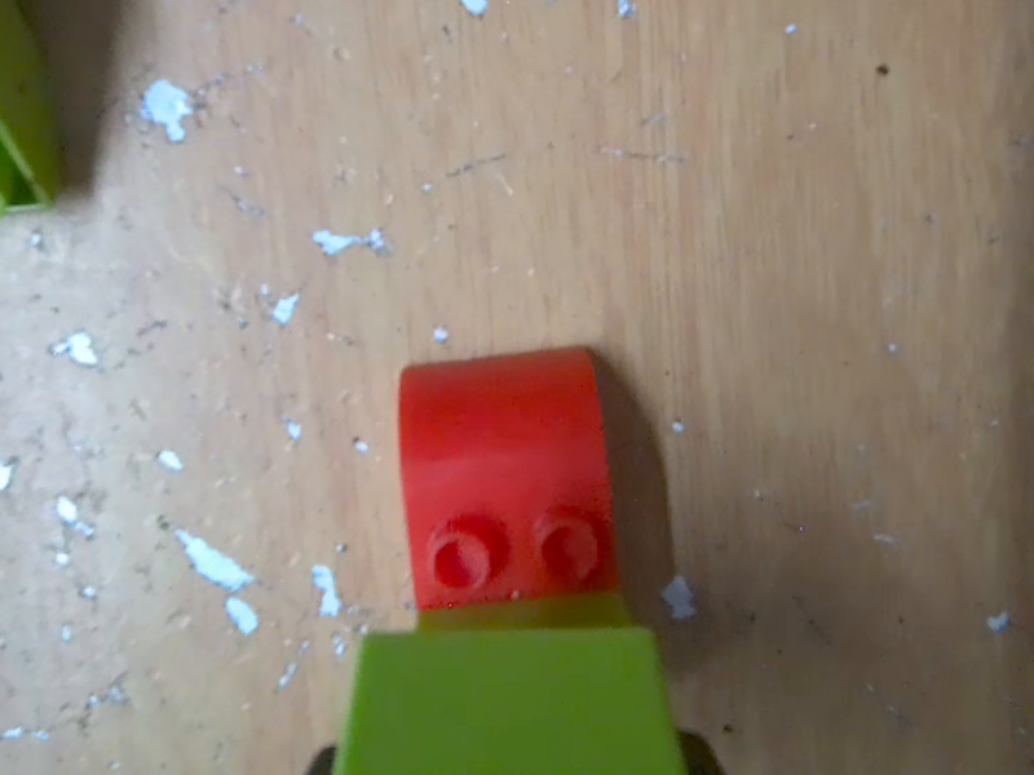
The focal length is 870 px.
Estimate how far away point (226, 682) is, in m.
0.154
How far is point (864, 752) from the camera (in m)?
0.157
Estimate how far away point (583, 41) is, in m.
0.143
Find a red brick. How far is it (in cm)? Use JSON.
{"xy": [503, 451], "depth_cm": 13.0}
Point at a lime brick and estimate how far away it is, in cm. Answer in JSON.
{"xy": [508, 721], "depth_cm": 8.0}
